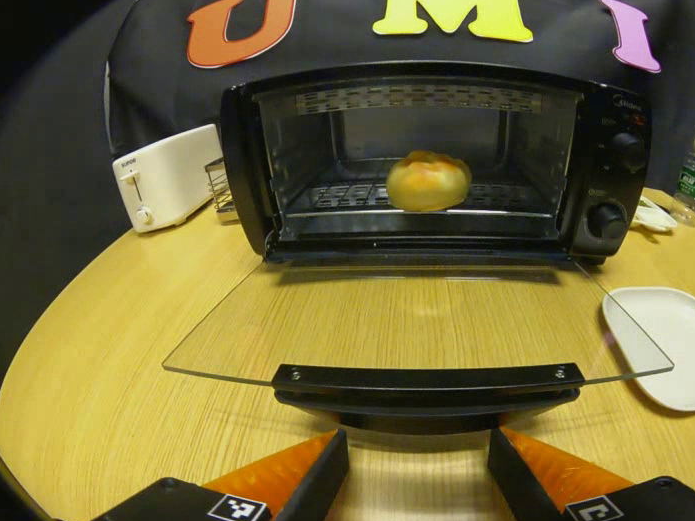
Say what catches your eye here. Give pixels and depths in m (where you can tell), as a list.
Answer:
- oven [615, 173]: 0.165 m
- toaster [164, 178]

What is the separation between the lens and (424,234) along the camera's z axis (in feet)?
0.80

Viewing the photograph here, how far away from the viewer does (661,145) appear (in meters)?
0.42

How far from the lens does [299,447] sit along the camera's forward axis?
0.382 ft

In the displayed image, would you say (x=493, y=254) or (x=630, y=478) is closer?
(x=630, y=478)

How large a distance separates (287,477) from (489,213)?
9.36 inches

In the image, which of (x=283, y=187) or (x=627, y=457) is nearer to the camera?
(x=627, y=457)

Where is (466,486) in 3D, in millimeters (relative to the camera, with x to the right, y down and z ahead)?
(49, 120, 106)

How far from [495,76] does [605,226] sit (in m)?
0.15

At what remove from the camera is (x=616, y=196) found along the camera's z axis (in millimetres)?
173

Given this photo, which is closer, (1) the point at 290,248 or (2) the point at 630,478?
(2) the point at 630,478

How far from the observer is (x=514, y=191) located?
276 mm

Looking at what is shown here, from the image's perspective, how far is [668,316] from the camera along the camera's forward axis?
154 millimetres

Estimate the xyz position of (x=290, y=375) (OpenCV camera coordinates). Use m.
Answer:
(-0.026, 0.054, 0.126)

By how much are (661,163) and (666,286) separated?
0.59 metres

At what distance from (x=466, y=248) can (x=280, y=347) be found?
162mm

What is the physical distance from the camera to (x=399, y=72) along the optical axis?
17.6 cm

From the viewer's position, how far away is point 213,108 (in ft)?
1.87
